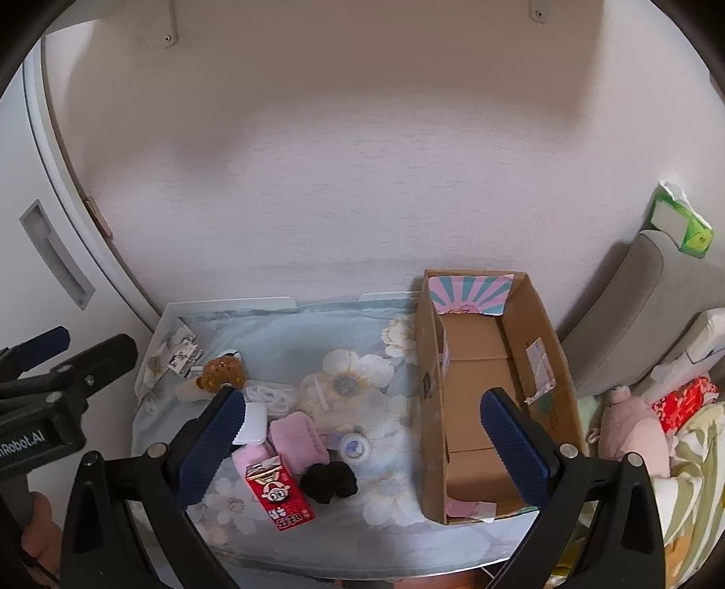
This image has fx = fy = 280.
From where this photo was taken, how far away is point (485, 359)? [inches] 15.8
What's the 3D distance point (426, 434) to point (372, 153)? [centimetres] 33.1
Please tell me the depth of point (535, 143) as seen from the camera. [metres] 0.225
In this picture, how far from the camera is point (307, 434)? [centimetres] 32.8
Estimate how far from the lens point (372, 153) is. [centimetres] 28.0
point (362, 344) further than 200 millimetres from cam Yes
